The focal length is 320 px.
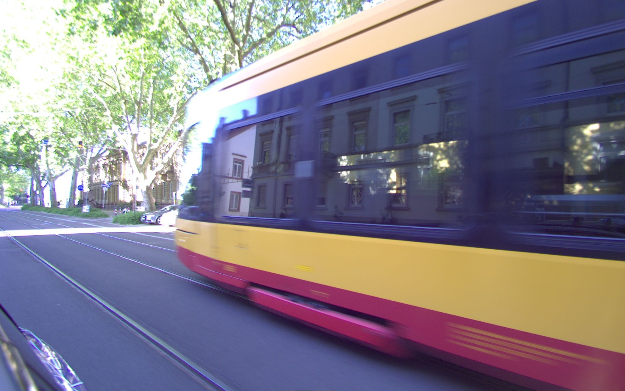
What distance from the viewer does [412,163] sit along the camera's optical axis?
8.62 feet

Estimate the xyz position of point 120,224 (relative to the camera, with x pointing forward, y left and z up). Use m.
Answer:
(23.92, 13.78, -2.15)

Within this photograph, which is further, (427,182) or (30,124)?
(30,124)

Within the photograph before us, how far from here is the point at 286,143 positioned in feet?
14.2

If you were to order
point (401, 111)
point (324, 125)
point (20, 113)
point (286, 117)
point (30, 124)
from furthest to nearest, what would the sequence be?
point (30, 124) > point (20, 113) > point (324, 125) > point (401, 111) > point (286, 117)

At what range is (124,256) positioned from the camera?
906 centimetres

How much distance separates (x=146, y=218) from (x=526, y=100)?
22990 mm

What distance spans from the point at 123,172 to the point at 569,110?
64756 millimetres

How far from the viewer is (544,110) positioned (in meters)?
3.98

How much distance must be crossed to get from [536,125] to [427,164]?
8.23 ft

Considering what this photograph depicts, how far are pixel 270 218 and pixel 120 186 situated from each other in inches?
2493

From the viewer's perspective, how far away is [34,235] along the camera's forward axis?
15.1 meters

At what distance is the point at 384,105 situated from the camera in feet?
9.28

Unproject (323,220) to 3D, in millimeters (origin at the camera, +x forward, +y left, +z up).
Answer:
(3140, -154, -247)

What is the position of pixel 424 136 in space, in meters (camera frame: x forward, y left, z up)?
(2.59, -0.93, 0.45)

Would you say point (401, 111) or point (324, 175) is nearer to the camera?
point (324, 175)

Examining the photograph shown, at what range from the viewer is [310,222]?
336 centimetres

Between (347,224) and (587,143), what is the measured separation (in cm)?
178

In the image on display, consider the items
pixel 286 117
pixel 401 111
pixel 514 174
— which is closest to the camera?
pixel 286 117

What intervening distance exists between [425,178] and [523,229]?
746 mm

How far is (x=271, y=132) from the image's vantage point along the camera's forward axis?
3.96m

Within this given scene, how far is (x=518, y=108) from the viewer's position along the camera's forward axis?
401cm
